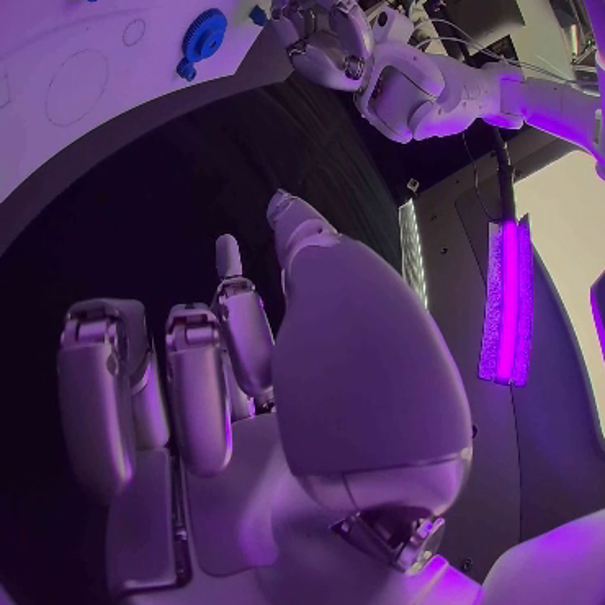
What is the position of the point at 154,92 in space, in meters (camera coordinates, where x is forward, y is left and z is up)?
(0.184, 0.184, 0.208)

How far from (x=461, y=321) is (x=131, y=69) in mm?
1926

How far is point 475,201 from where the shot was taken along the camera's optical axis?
69.59 inches

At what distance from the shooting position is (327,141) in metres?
1.57

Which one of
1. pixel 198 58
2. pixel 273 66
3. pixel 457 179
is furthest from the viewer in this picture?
pixel 457 179

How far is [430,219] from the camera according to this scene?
2.19 meters

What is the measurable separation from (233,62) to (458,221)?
2343 mm

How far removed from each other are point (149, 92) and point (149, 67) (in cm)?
3.7

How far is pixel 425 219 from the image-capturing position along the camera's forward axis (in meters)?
2.27

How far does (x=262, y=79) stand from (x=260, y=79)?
1.0 cm

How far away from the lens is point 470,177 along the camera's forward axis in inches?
76.57

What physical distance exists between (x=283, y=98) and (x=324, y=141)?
1.457ft

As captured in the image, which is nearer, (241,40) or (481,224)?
(241,40)

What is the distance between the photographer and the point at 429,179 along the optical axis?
7.937 ft

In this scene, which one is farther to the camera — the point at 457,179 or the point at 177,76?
the point at 457,179

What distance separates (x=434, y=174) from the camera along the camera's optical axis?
7.732ft

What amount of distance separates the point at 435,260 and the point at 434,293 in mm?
320

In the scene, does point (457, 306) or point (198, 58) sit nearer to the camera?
point (198, 58)

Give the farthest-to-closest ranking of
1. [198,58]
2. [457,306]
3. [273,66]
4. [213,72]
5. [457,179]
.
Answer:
[457,179]
[457,306]
[273,66]
[213,72]
[198,58]

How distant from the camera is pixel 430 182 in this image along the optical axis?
2437 millimetres

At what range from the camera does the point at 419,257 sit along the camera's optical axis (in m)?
2.09

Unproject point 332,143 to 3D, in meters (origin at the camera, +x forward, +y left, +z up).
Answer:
(1.633, -0.263, 1.057)

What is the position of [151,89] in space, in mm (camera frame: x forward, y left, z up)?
(174, 181, 203)
